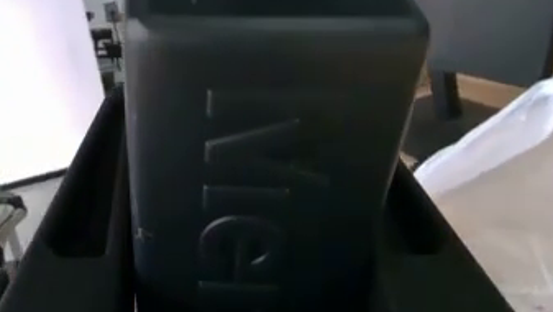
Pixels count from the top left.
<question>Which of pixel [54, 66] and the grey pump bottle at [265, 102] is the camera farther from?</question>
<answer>pixel [54, 66]</answer>
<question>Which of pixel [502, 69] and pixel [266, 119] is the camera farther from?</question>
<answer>pixel [502, 69]</answer>
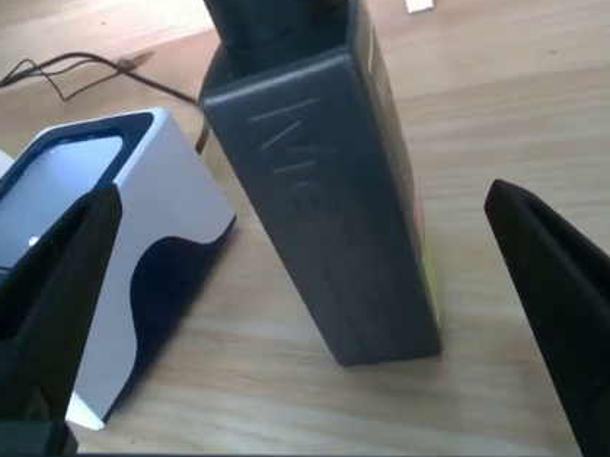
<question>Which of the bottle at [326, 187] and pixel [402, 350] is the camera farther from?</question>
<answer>pixel [402, 350]</answer>
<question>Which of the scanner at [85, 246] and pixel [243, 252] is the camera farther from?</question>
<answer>pixel [243, 252]</answer>
